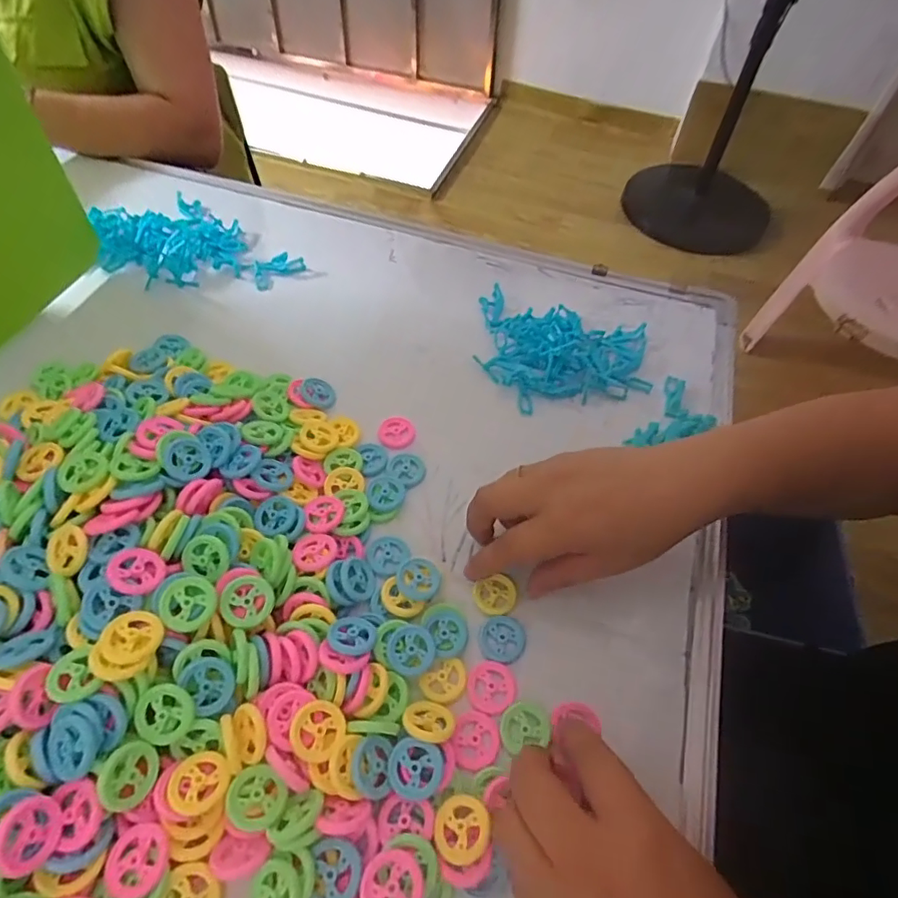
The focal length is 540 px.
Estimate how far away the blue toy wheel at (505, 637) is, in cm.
35.0
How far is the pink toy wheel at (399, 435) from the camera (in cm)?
44.5
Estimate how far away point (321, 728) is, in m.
0.289
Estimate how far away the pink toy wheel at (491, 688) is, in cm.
33.2
